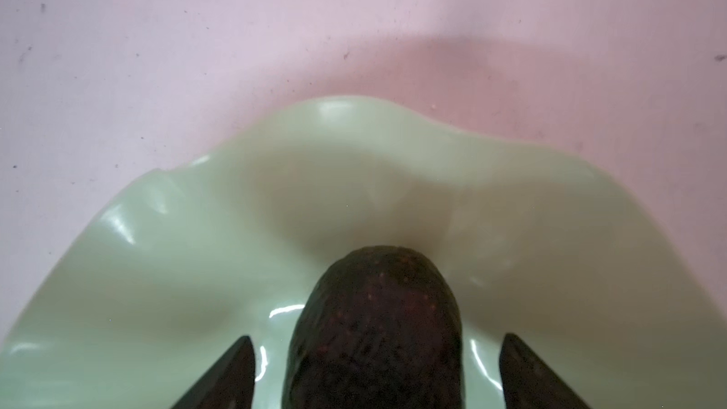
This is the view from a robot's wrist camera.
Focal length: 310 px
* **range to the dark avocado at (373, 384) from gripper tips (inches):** 0.4
